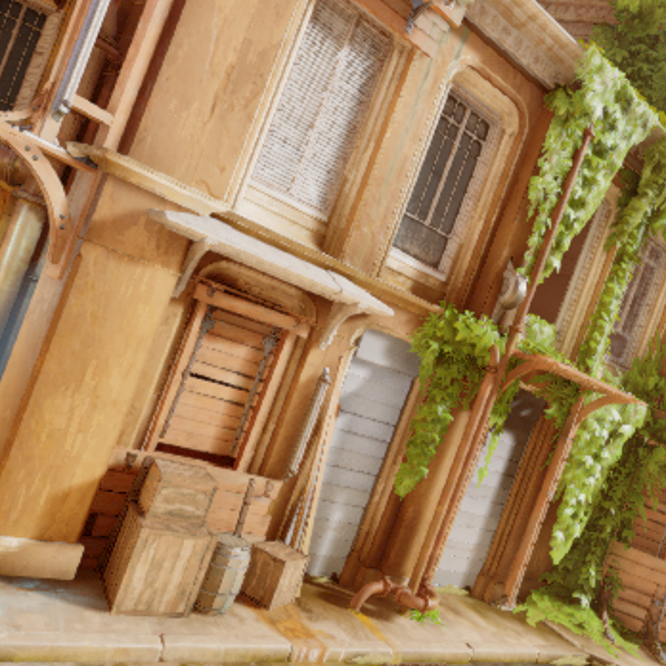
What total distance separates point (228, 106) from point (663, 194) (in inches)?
311

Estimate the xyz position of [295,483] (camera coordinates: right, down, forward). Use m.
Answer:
(-0.48, 2.14, 8.69)

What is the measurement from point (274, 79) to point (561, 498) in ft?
30.3

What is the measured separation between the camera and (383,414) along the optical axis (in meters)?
9.43

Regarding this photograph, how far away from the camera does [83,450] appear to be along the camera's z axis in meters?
7.13

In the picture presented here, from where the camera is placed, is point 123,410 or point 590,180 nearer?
point 123,410

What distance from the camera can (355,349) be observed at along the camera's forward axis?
29.2 ft

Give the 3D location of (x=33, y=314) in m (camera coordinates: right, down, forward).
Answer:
(-3.13, -0.16, 7.13)

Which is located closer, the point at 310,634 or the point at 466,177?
the point at 310,634

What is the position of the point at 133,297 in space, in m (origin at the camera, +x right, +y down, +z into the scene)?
(-2.12, -0.36, 7.12)

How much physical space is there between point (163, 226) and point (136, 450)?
104 inches

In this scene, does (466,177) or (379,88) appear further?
(466,177)

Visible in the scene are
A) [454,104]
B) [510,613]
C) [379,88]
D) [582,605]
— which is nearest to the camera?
[379,88]

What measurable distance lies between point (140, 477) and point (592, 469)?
8.11 m

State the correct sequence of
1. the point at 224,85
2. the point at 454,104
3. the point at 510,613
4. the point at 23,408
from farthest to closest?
1. the point at 510,613
2. the point at 454,104
3. the point at 224,85
4. the point at 23,408

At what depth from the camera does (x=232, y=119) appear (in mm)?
7642

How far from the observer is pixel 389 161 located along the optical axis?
8.61 metres

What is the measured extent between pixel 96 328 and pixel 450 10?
5964 millimetres

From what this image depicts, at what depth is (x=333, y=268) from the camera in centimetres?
835

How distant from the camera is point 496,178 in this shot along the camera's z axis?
9.59m

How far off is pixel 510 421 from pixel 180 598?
6.23 metres

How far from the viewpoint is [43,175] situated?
6.65 meters

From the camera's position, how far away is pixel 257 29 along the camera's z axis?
25.0ft
